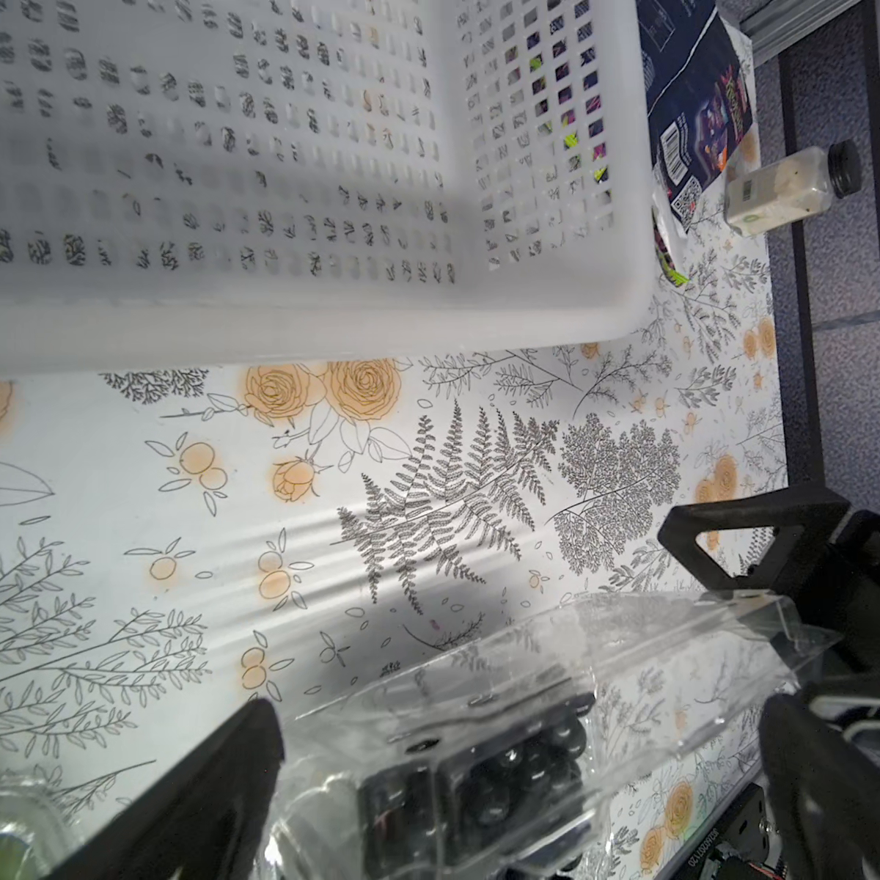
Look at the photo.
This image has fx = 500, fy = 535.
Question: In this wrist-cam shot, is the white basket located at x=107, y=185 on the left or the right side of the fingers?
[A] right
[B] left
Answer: [B] left

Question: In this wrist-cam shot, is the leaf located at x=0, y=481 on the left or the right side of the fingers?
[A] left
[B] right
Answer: [A] left

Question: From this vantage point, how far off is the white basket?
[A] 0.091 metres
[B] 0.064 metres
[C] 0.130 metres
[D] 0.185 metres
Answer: [D] 0.185 metres

